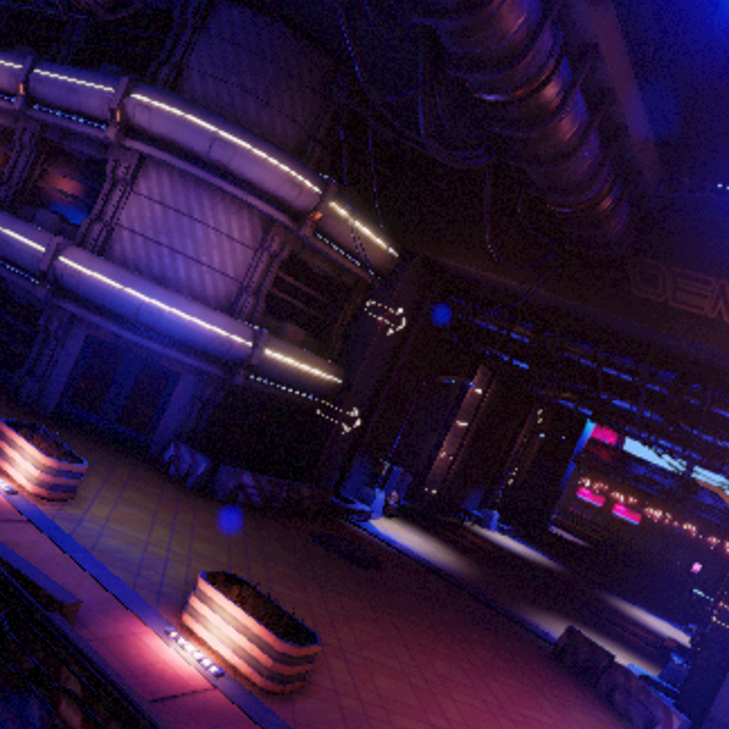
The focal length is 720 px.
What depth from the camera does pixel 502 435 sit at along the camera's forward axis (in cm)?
3828

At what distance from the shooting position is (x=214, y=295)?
801 inches

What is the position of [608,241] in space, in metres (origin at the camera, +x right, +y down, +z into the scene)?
(6.58, -3.25, 19.82)

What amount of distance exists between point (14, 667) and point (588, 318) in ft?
63.6

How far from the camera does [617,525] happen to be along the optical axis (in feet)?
219

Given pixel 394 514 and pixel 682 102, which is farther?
pixel 394 514

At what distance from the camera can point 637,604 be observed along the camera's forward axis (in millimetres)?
35411

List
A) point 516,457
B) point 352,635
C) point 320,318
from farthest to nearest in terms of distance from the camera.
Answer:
point 516,457
point 320,318
point 352,635

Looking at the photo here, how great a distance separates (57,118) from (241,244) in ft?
22.2

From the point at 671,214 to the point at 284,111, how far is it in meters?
11.2

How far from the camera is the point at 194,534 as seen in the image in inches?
620

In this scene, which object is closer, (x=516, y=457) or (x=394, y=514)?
(x=394, y=514)

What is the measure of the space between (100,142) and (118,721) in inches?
733

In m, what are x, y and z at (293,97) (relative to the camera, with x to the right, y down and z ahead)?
(-1.98, -7.29, 20.28)

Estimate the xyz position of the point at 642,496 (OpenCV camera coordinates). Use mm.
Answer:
(25426, 12255, 65998)

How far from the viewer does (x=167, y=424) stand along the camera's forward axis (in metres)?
20.6

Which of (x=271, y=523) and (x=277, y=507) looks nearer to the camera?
(x=271, y=523)

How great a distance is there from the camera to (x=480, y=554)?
29.5 meters

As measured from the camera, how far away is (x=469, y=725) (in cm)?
1232

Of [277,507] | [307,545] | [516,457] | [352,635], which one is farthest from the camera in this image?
[516,457]

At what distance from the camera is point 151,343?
19.2 m

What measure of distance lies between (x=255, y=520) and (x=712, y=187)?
48.3 ft

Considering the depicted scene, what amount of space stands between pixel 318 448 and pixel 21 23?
17973mm
